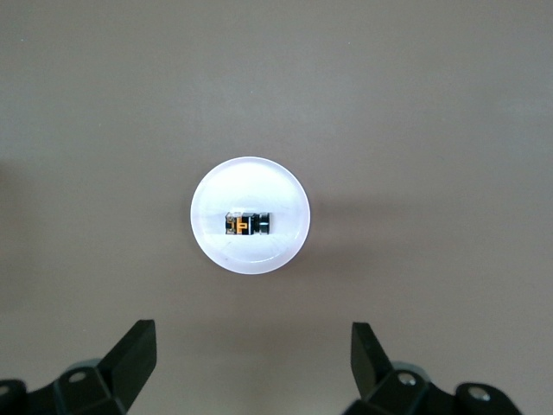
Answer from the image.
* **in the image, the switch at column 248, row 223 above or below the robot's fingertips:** above
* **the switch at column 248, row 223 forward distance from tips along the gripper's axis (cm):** 33.6
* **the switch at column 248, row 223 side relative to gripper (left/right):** left
